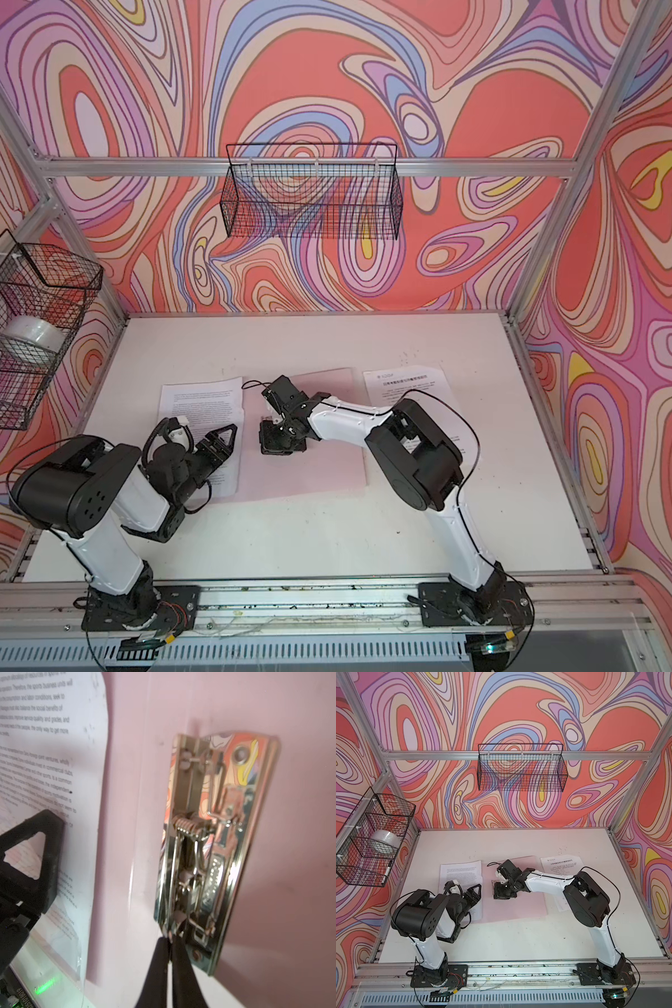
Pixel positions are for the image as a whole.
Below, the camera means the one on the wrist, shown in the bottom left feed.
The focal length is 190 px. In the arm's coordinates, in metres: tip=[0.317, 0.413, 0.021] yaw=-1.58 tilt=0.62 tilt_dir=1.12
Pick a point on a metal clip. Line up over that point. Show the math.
Metal clip: at (211, 846)
Going straight down, the gripper lands at: (172, 940)
Error right in the image ≈ 0.021 m
Error up in the image ≈ 0.051 m
Image right, in the arm's axes = (cos(yaw), sin(yaw)) = (cos(-1.58), sin(-1.58)) = (-0.009, -1.000)
Image up, in the arm's axes = (-sin(yaw), cos(yaw)) = (1.000, -0.009)
Move = error right × image right + error up × image up = 0.021 × (-0.009, -1.000) + 0.051 × (1.000, -0.009) = (0.051, -0.021) m
Target = tip + move = (0.317, 0.413) + (0.051, -0.021) = (0.368, 0.392) m
Distance to move = √(0.051² + (-0.021)²) = 0.055 m
Lined up already (within 0.02 m)? 0.055 ≥ 0.02, so no
